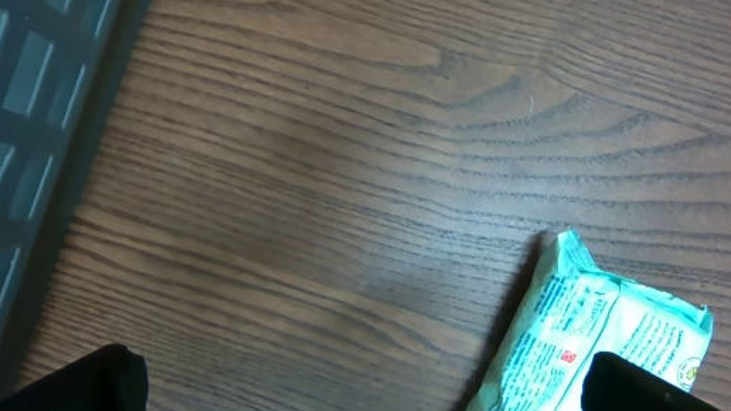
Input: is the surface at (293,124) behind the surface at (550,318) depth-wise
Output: Yes
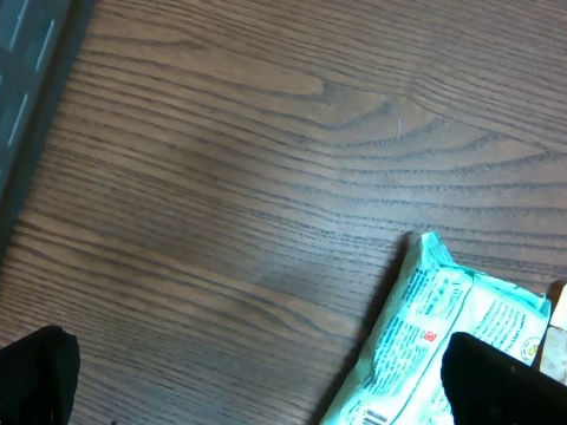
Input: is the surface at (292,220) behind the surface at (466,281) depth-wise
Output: Yes
